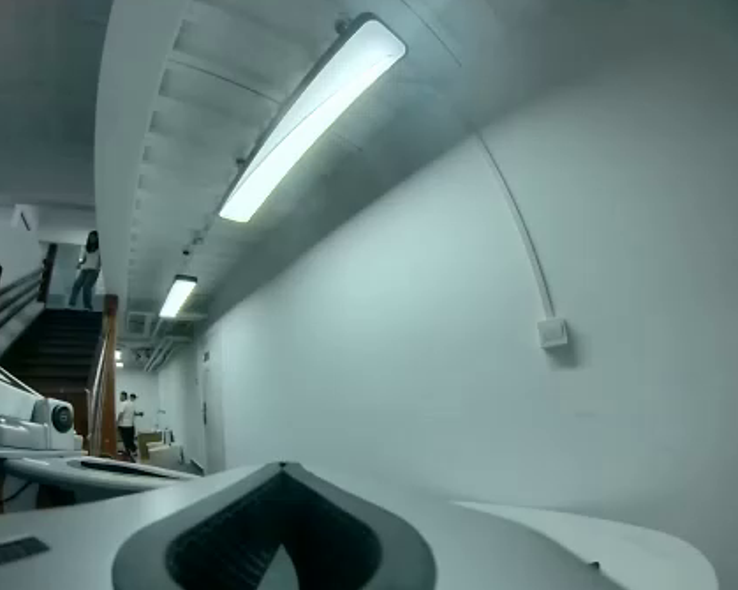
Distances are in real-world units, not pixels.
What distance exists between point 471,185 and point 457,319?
54.6 centimetres

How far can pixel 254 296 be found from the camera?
2213mm

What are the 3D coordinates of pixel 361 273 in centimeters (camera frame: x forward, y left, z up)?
(143.7, 3.5, 11.2)

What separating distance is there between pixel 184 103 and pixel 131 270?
1.936 meters

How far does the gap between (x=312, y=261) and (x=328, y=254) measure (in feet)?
0.496

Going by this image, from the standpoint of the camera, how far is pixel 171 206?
151.0cm

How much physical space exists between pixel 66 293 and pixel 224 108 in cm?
585.7

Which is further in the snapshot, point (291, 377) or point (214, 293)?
point (214, 293)

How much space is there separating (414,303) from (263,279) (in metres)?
1.453

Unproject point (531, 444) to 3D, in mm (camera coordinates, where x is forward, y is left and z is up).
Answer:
(806, -583, -475)

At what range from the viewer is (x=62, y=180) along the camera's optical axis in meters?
2.043

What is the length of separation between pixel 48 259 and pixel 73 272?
1306 millimetres

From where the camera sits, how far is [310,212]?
1810mm

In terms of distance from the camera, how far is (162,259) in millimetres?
2016

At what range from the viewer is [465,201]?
111.6cm

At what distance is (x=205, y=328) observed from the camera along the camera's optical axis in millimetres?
3106

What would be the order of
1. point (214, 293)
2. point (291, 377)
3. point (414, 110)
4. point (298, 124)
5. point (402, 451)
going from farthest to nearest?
point (214, 293), point (291, 377), point (414, 110), point (402, 451), point (298, 124)

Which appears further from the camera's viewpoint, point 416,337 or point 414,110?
point 414,110

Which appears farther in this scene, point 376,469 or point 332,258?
point 332,258

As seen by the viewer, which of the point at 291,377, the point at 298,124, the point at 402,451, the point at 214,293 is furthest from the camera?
the point at 214,293

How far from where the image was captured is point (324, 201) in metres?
1.727

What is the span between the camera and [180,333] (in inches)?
135.41

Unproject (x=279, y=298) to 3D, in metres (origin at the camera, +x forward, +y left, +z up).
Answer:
(1.940, 0.672, -0.016)
